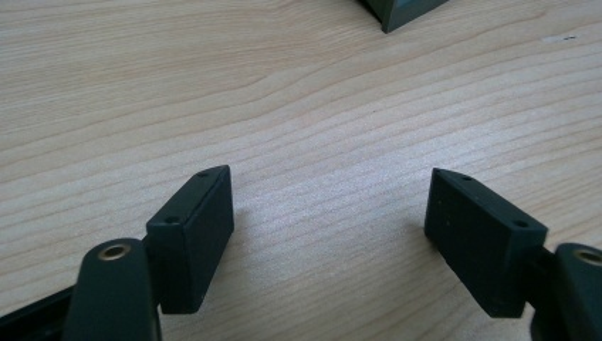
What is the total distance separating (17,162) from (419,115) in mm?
168

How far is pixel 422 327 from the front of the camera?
97 millimetres

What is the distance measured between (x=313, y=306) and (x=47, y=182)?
0.111 meters

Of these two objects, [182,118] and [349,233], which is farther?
[182,118]

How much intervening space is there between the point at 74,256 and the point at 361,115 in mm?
122

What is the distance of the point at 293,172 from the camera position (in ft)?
0.404

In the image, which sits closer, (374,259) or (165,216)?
(165,216)

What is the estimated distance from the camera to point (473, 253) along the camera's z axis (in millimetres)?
74

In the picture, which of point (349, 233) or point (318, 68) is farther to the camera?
point (318, 68)

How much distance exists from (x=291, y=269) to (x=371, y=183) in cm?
4.5

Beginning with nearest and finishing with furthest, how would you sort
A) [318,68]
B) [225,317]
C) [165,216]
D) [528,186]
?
[165,216] < [225,317] < [528,186] < [318,68]

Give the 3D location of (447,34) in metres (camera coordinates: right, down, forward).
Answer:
(0.078, -0.073, 0.163)

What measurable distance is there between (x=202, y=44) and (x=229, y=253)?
10.8 cm

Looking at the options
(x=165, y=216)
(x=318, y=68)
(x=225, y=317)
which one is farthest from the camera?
(x=318, y=68)

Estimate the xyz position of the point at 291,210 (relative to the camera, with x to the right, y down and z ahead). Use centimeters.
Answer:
(-0.4, 1.5, 11.5)

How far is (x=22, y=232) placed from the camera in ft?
0.358

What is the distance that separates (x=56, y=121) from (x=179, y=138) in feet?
0.182

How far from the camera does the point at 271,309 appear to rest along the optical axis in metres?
0.099

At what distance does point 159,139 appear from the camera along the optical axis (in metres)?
0.129

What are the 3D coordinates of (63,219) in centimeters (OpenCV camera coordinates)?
(-8.7, 1.8, 11.2)

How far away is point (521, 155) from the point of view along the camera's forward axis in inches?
5.08

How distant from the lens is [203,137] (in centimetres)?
13.0

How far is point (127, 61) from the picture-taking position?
14.9 cm
